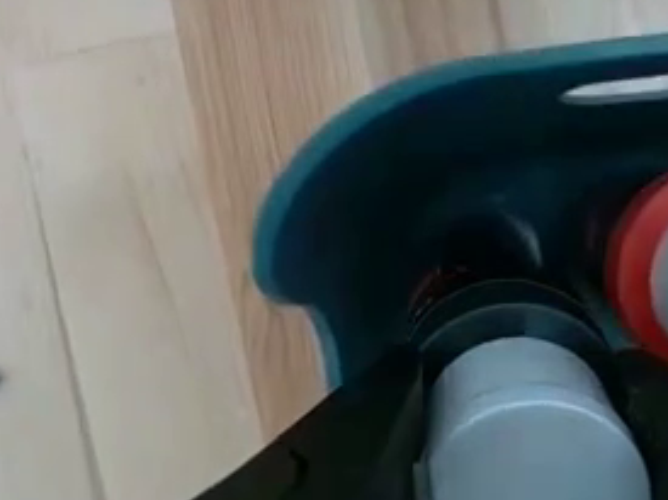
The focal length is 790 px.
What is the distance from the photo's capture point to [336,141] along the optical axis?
0.357ft

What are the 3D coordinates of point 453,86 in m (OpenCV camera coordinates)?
(0.017, -0.023, 0.107)

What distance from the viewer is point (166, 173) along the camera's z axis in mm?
200

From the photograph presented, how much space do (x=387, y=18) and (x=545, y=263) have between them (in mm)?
69

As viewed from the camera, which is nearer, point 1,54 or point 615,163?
point 615,163

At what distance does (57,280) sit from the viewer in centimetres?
20.8

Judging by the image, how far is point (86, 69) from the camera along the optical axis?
202 millimetres

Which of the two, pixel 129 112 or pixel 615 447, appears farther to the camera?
pixel 129 112

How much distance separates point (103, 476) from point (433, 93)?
0.15 m

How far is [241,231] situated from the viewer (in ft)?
0.65

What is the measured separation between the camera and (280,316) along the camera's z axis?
19.7 centimetres

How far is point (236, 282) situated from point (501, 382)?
12.1cm

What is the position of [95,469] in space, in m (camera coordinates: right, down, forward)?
(-0.059, 0.056, 0.210)

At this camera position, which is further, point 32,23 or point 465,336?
point 32,23

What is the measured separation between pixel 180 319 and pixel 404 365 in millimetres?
114

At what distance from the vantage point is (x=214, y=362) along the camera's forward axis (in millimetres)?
201

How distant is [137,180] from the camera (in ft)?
0.66
